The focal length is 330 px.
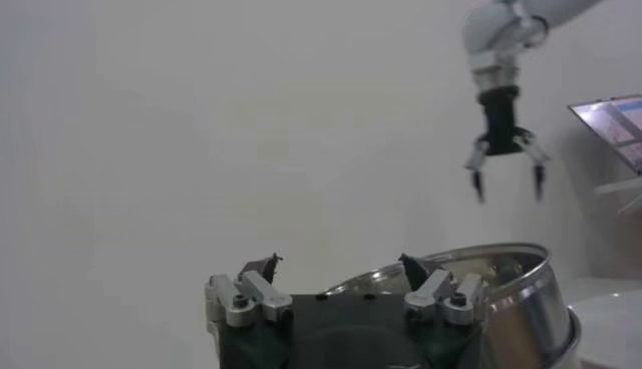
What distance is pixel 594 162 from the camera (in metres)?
1.01

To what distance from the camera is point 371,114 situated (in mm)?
806

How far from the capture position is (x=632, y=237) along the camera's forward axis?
99.0cm

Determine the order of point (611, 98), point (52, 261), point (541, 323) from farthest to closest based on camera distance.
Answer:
point (611, 98) > point (52, 261) > point (541, 323)

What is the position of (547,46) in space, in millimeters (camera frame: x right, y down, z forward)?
(722, -457, 1046)

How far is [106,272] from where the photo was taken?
599mm

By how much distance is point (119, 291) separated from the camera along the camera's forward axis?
601 millimetres

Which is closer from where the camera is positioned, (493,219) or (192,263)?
(192,263)

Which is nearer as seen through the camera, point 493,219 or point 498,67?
point 498,67

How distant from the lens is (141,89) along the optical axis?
65.7cm

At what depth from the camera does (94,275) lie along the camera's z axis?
23.38 inches

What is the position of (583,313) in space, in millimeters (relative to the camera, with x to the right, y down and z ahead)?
(526, 247, 658)

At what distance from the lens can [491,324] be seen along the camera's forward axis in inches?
10.29

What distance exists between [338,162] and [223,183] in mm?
261

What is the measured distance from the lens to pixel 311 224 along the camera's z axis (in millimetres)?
723

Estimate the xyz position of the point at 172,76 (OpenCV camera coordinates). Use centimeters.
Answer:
(-30.6, -23.2, 67.6)

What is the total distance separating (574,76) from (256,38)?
1.02 meters

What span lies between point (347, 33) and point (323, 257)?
0.54m

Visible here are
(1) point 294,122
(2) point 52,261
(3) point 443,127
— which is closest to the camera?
(2) point 52,261

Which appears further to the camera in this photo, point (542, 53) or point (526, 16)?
point (542, 53)

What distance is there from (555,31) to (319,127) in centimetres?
90.5

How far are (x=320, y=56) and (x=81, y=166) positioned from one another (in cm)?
54.9

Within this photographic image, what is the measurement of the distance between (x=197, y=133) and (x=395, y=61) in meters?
0.52
